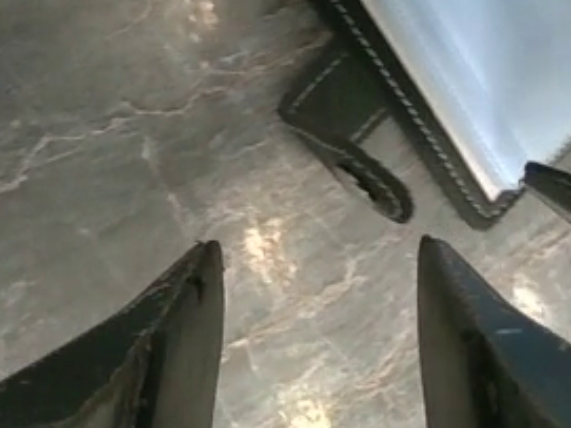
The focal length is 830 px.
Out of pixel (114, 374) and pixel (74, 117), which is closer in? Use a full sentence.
For pixel (114, 374) versus pixel (74, 117), closer to the camera is pixel (114, 374).
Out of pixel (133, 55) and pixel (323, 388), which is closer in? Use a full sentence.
For pixel (133, 55) versus pixel (323, 388), closer to the camera is pixel (133, 55).
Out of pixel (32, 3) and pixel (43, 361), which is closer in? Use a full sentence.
For pixel (32, 3) versus pixel (43, 361), closer to the camera is pixel (43, 361).
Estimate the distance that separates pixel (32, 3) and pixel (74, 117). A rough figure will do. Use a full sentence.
The 3D distance between pixel (32, 3) and pixel (74, 117) comes to 22 millimetres.
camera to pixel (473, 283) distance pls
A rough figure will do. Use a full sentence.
The image puts pixel (473, 283) at a depth of 122 millimetres.
